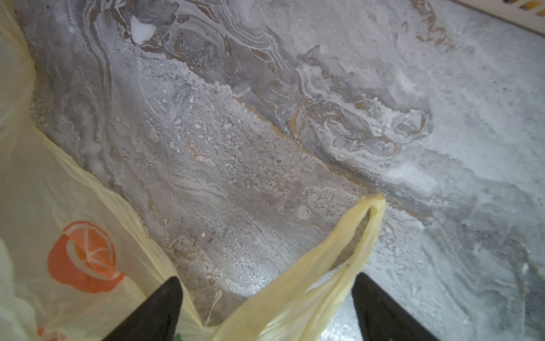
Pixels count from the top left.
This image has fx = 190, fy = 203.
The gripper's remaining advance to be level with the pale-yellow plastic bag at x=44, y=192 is 64 millimetres.
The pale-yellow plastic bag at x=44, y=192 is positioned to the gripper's left.
